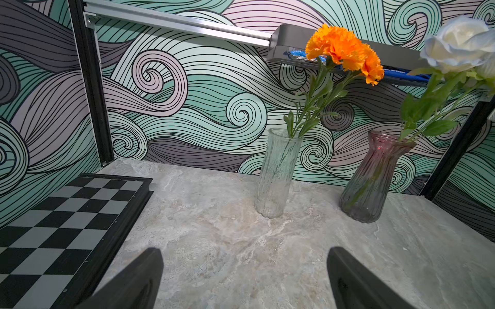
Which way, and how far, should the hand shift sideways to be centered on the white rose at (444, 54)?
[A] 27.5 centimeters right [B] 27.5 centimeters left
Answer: A
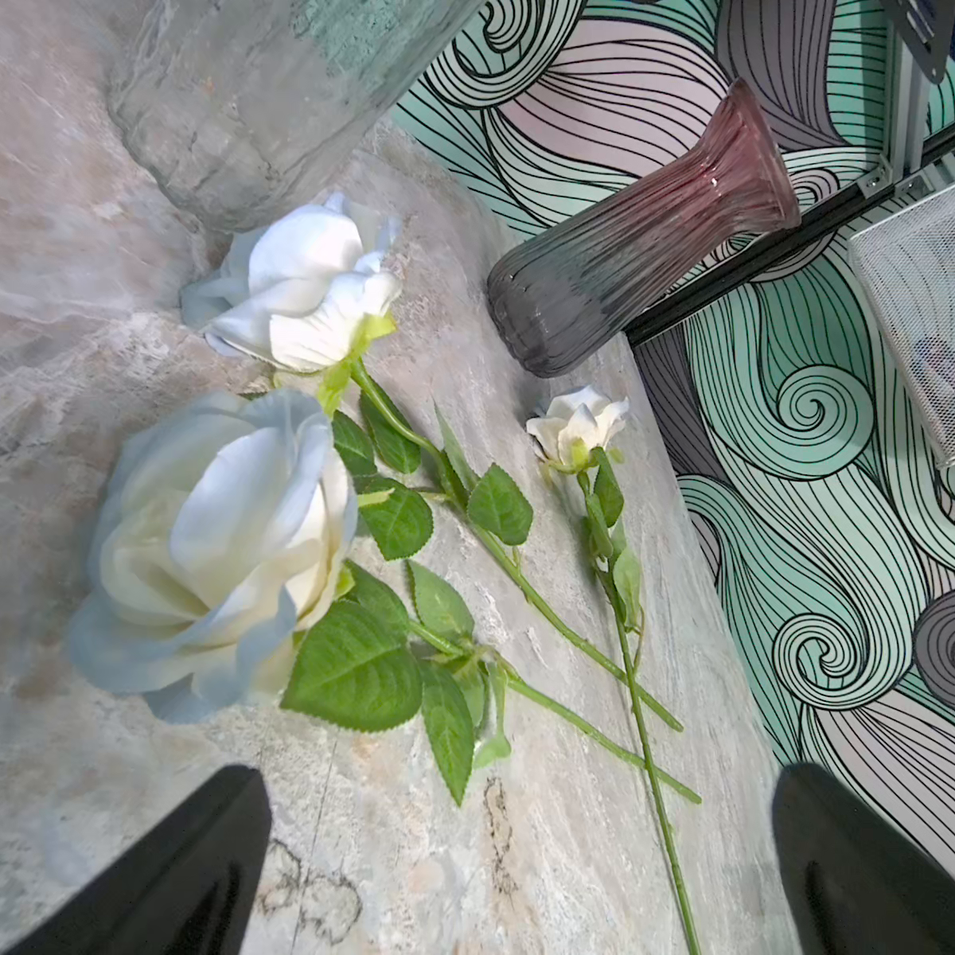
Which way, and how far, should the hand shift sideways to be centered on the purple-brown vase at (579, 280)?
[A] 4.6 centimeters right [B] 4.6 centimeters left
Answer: A
